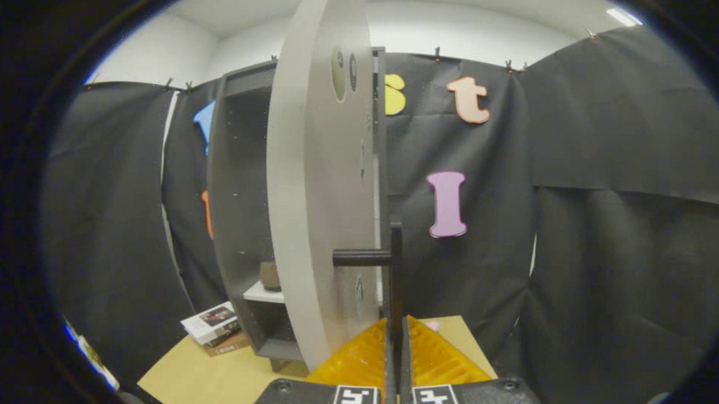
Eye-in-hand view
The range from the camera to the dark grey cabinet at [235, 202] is 57.2 cm.
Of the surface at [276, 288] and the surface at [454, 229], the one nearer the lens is the surface at [276, 288].
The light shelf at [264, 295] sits 52.5 cm from the camera.
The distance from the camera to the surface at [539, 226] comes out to 88.7 cm.
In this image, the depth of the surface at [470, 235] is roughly 97.7 cm.
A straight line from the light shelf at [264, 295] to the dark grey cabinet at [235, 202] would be 27.5 cm long.
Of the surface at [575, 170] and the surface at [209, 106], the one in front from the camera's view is the surface at [575, 170].
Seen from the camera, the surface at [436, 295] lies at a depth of 99.5 cm.
